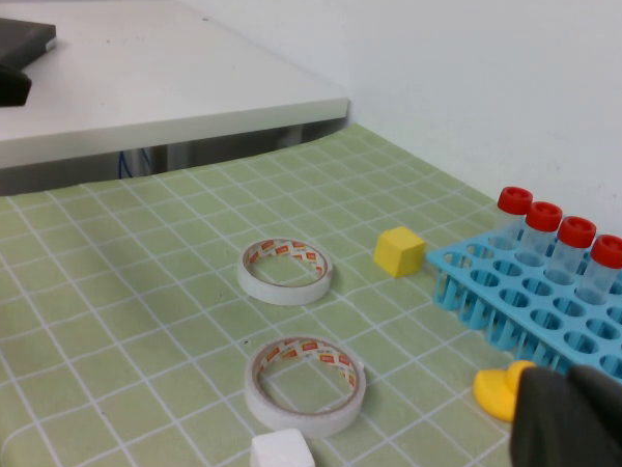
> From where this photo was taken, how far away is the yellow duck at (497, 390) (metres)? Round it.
0.50 metres
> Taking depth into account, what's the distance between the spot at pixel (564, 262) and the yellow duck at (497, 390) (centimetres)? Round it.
14 centimetres
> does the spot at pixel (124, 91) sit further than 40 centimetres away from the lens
yes
